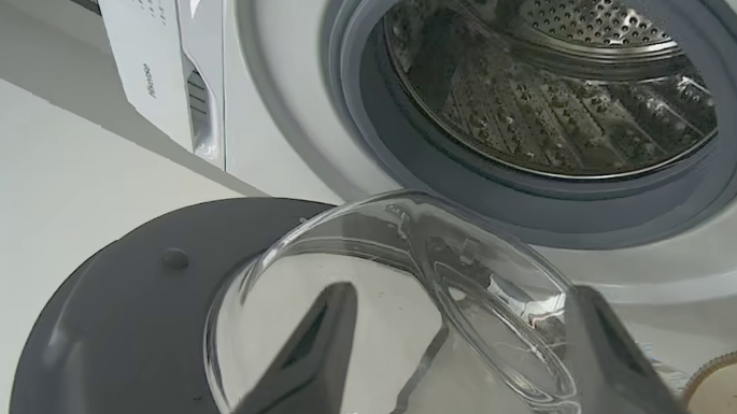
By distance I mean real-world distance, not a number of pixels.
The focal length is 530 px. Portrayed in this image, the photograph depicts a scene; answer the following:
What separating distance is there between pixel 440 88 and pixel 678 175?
24.4 centimetres

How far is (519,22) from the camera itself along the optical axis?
0.624m

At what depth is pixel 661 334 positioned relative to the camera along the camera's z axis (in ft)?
1.805

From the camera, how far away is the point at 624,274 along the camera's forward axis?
0.507 m

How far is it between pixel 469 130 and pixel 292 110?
0.178 m

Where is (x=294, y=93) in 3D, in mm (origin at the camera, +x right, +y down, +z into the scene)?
(-64, -99, 480)

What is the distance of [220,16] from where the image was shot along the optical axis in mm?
423

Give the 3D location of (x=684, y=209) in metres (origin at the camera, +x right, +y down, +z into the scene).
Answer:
(0.247, 0.002, 0.392)

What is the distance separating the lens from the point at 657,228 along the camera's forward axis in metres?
0.425

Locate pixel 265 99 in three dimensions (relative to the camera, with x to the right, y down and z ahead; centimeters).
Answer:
(-9.2, -9.6, 49.8)

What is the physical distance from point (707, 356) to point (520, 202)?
11.36 inches

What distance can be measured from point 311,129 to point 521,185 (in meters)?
0.211

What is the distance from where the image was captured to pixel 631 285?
510mm

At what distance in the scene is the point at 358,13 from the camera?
361 millimetres

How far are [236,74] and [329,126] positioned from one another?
3.55 inches

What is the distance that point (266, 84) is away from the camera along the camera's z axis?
471mm

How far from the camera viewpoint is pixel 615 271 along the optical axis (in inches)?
20.02
